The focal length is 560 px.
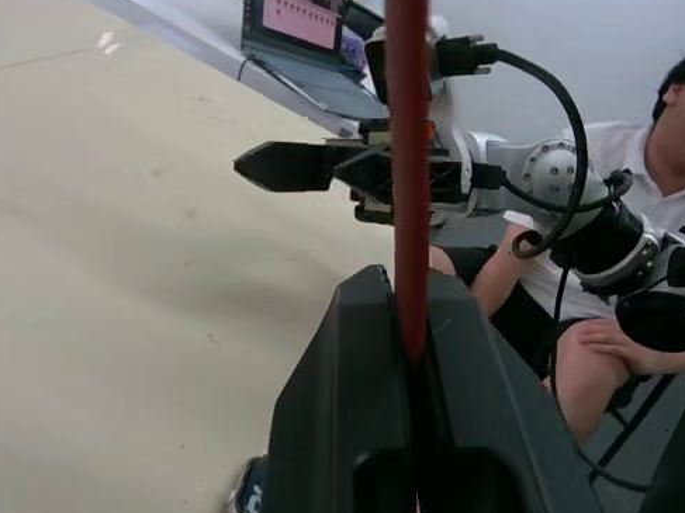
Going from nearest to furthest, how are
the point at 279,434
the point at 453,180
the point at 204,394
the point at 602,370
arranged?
the point at 279,434 < the point at 204,394 < the point at 453,180 < the point at 602,370

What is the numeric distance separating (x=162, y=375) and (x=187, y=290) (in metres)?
0.073

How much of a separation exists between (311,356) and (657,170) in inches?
41.91

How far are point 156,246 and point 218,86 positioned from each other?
403 mm

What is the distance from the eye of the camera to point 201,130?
0.539m

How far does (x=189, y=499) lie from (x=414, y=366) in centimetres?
18.2

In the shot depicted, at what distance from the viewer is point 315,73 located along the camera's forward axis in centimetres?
113.6

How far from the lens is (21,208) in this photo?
310 mm

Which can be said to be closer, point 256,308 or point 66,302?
point 66,302

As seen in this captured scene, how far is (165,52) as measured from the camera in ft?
2.268

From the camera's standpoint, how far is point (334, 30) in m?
1.241

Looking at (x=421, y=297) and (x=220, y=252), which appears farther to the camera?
(x=220, y=252)

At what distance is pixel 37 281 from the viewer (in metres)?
0.272

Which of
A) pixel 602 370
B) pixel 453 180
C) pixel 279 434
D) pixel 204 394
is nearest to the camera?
pixel 279 434

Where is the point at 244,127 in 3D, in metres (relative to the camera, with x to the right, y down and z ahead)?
(-0.108, -0.141, 0.606)

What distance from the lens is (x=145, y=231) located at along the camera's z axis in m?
0.353

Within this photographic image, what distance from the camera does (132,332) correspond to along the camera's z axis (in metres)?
0.277

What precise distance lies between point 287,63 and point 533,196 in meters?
0.824

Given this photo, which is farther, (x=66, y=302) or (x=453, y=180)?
(x=453, y=180)

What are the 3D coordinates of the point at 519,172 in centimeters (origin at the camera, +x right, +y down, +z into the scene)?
(12.0, -5.7, 37.4)

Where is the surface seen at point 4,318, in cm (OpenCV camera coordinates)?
(-14.7, 2.7, 24.5)

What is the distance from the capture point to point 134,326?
11.01 inches

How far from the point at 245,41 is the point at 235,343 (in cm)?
84.6
